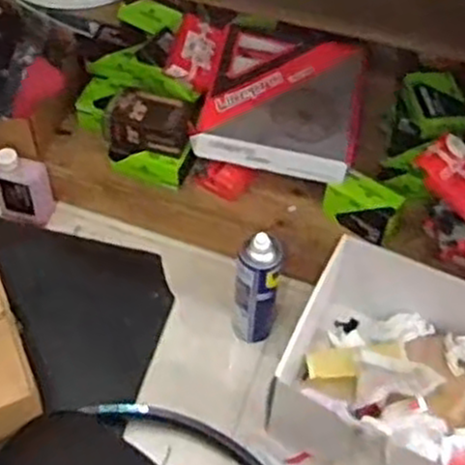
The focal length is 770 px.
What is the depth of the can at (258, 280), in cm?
115.6
